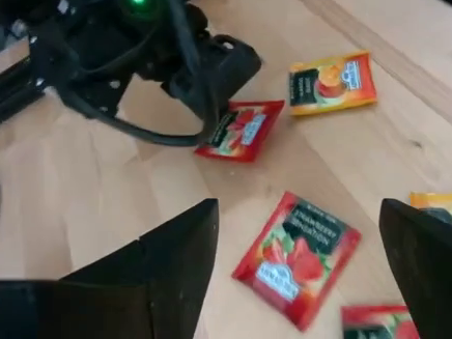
Q1. Where does the dark label at (309, 224) sit laterally compared with the fingertips in millimeters? Answer in a sentence.
A1. Measured sideways from the fingers, the position of the dark label at (309, 224) is 16 millimeters to the right.

Q2. How much up-down offset separates the dark label at (309, 224) from the TCP's approach line in the tool frame in millimeters? Answer in a sentence.
A2. Aligning the fingers with the dark label at (309, 224), as seen in the wrist camera, takes a vertical move of 75 millimeters down.

Q3. Which vertical way does the arm shift, in its camera's picture, to aim straight at the red tea sachet at (298, 255)? Answer in a sentence.
A3. In my own camera frame, to point at the red tea sachet at (298, 255) I have to go down.

